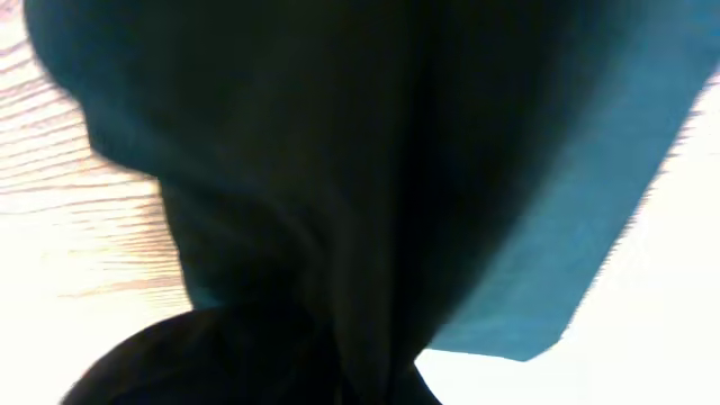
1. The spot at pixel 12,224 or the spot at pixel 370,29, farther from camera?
The spot at pixel 12,224.
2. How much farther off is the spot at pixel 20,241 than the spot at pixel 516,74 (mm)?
68 millimetres.
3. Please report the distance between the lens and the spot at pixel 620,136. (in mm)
150 millimetres.
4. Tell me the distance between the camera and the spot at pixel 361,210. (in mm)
174 millimetres.
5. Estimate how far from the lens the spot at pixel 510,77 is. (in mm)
140 millimetres.
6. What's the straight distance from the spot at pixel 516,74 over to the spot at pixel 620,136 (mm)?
54 millimetres.
